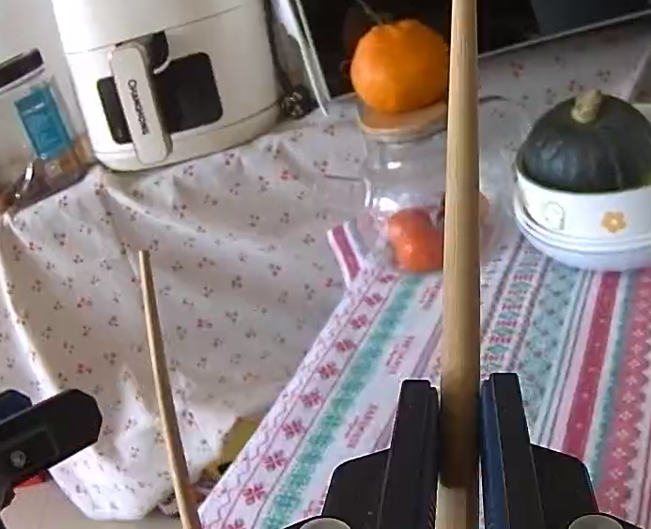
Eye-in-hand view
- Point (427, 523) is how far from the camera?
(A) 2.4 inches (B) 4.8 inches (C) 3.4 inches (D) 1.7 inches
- (C)
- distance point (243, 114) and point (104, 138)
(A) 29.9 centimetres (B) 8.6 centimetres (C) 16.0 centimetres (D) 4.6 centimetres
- (C)
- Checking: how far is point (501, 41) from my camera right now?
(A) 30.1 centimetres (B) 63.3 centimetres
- (B)
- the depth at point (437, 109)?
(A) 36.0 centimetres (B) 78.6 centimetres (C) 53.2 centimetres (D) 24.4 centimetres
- (C)
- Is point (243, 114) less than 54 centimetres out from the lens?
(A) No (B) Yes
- (A)
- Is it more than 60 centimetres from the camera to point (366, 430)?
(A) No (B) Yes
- (A)
